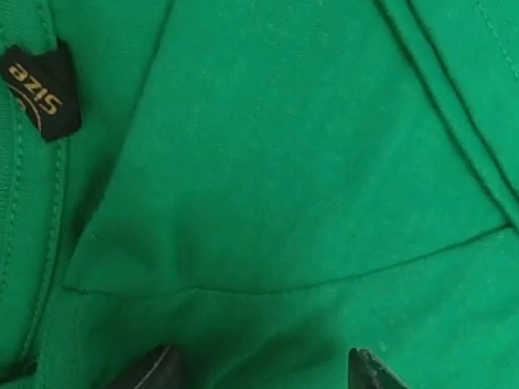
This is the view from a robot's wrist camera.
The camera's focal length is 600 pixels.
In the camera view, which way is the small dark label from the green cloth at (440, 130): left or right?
Left
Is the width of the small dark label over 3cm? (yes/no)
No
